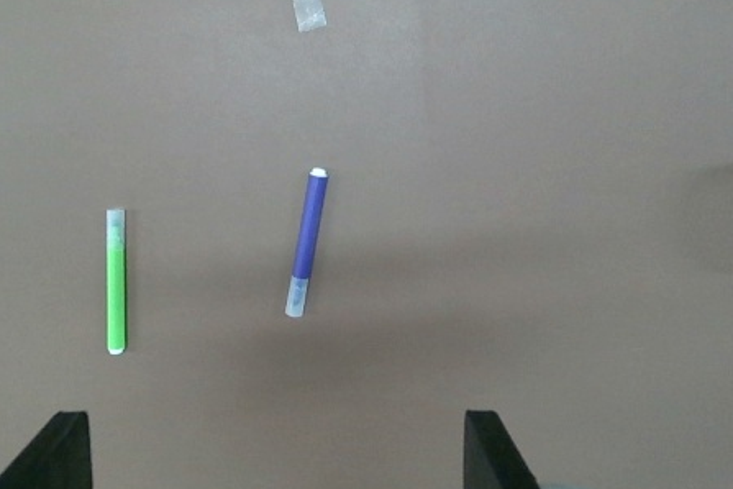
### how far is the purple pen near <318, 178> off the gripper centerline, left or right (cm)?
Right 1.0 cm

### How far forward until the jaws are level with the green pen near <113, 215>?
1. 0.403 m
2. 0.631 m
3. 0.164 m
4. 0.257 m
1

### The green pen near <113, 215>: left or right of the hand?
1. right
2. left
2

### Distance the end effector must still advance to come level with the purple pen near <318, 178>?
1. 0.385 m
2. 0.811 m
1

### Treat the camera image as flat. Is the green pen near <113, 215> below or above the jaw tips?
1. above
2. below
1

